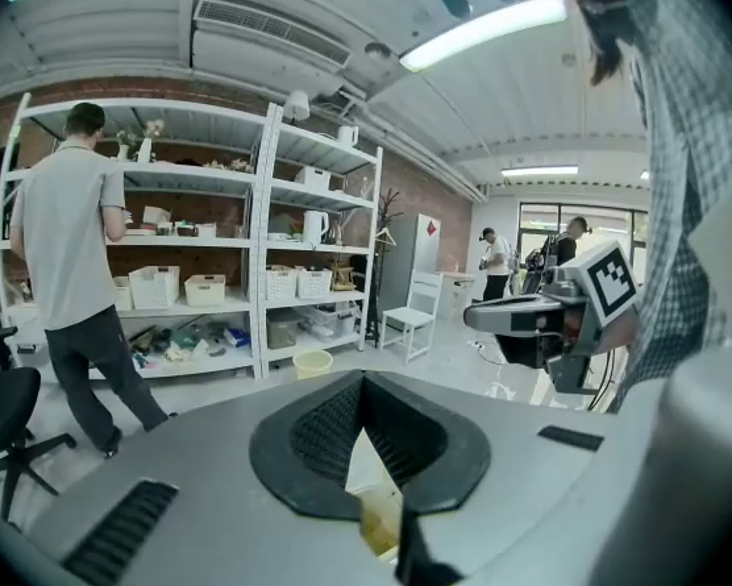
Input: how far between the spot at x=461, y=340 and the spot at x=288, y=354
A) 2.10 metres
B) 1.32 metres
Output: A)
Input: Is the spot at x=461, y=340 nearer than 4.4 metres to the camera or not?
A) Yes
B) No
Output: A)
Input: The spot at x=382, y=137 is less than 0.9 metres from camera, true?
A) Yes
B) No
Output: B)
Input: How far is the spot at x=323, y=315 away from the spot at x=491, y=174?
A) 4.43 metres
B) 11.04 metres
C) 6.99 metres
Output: A)
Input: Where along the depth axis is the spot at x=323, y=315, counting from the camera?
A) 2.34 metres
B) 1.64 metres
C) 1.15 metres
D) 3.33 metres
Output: B)
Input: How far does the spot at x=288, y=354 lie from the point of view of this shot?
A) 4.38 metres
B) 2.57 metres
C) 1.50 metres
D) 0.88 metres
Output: C)
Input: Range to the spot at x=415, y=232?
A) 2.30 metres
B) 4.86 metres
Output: A)
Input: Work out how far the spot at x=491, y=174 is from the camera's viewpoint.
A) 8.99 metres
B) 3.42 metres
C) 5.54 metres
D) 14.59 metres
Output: B)
